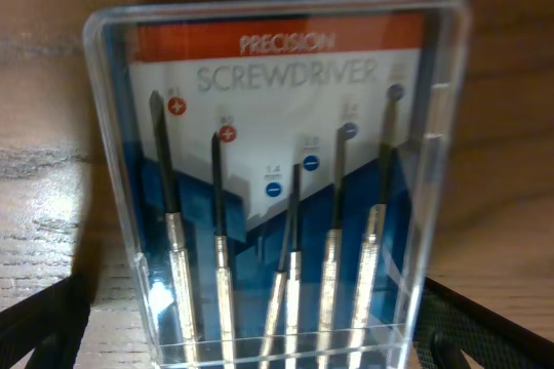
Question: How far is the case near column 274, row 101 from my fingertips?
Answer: About 2.3 in from the case near column 274, row 101.

